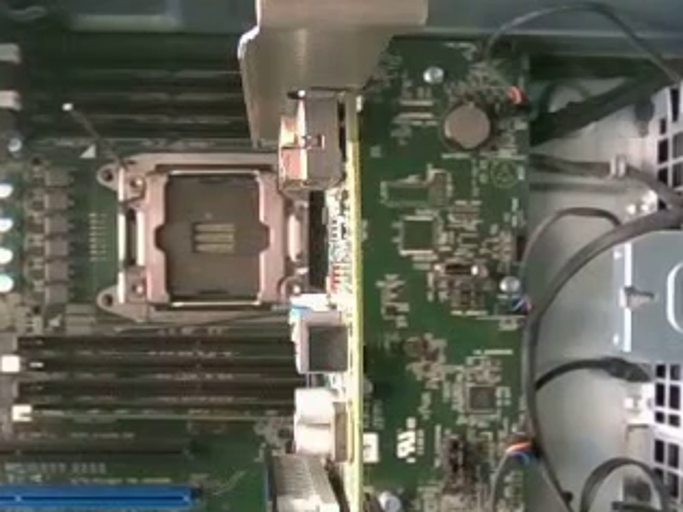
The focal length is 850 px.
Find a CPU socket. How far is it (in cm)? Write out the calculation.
Location: (212, 240)
Edge pixels: (119, 238), (305, 238)
Apparent span = 305 − 119 = 186 px
True span ≈ 8.2 cm
Distance from the camera = focal length × true span ÷ apparent span = 850 × 8.2 ÷ 186 = 37.5 cm
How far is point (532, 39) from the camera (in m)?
0.379
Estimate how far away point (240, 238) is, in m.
0.380
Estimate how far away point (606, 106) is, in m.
0.397
